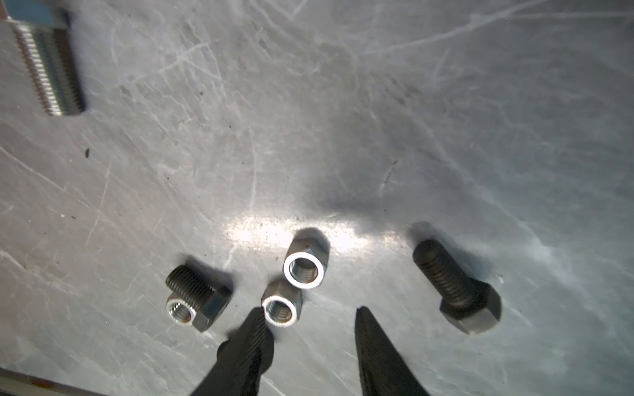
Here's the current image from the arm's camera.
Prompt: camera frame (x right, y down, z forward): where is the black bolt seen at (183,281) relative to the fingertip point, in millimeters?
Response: [-81, 4, 51]

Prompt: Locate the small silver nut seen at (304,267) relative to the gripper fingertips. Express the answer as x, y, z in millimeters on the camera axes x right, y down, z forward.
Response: [-2, -8, 40]

